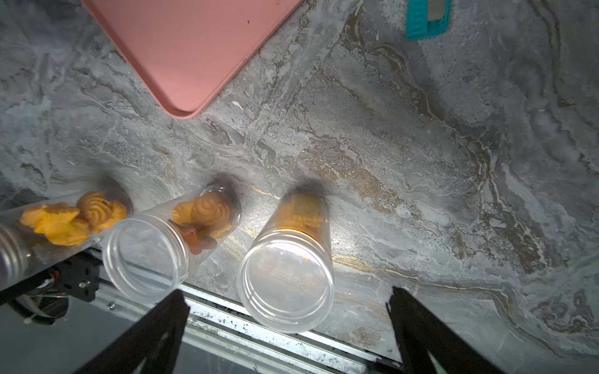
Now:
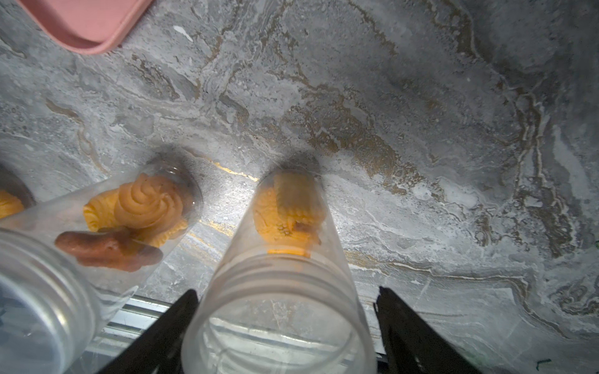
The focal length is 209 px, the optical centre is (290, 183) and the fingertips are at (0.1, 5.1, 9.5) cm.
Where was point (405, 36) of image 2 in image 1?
[380, 104]
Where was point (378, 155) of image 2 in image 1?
[367, 182]
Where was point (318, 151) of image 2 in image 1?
[323, 179]
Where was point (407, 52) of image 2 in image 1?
[382, 114]
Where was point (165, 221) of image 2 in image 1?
[218, 222]
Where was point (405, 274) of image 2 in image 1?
[396, 280]
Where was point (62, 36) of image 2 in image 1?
[169, 108]
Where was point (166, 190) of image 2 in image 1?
[220, 202]
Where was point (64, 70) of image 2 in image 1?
[165, 127]
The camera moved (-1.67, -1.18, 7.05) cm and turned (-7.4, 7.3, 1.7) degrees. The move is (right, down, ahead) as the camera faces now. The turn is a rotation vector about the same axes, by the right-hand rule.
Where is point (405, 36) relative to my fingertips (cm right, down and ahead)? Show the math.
Same point in image 1: (380, 104)
Lens distortion: small
Without the rotation = (380, 104) rotated by (7.4, -7.3, -1.7) degrees = (351, 74)
Parallax in x = 351 - 405 = -54 px
Pixels from centre = 351 - 290 = 61 px
Depth = (focal length * move right - pixels from centre * move ahead) / parallax = (209 * (-1.67) - 61 * 7.05) / (-54) = (-349.03 - 430.05) / (-54) = -779.08 / (-54) = 14.4 cm
Right of the camera ≈ 8.0 cm
Down from the camera ≈ -9.5 cm
Offset = (right, down, depth) - fingertips = (8.0, -9.5, 14.4) - (0.1, 5.1, 9.5) = (7.9, -14.6, 4.9) cm
Between the fingers? no
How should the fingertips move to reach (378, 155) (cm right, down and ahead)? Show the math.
Same point in image 1: (367, 182)
Lens distortion: small
Without the rotation = (367, 182) rotated by (7.4, -7.3, -1.7) degrees = (338, 154)
Parallax in x = 338 - 378 = -40 px
Pixels from centre = 338 - 290 = 48 px
Depth = (focal length * move right - pixels from centre * move ahead) / parallax = (209 * (-1.67) - 48 * 7.05) / (-40) = (-349.03 - 338.4) / (-40) = -687.43 / (-40) = 17.2 cm
Right of the camera = (x - centre x) * depth / focal length = (378 - 290) * 17.2 / 209 = 7.2 cm
Down from the camera = (y - centre y) * depth / focal length = (155 - 183) * 17.2 / 209 = -2.3 cm
Offset = (right, down, depth) - fingertips = (7.2, -2.3, 17.2) - (0.1, 5.1, 9.5) = (7.1, -7.4, 7.7) cm
Between the fingers? no
